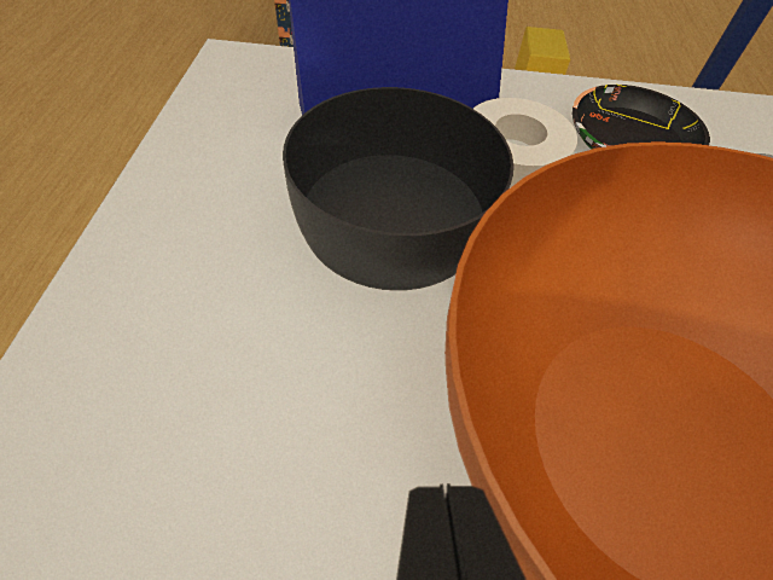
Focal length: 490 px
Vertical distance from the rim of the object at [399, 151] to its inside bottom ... 1.6 inches
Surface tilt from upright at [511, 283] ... 39 deg
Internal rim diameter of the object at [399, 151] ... 4.3 inches
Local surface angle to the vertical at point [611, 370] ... 90 deg
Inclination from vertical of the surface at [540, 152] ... 90 deg
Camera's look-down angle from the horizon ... 53 deg
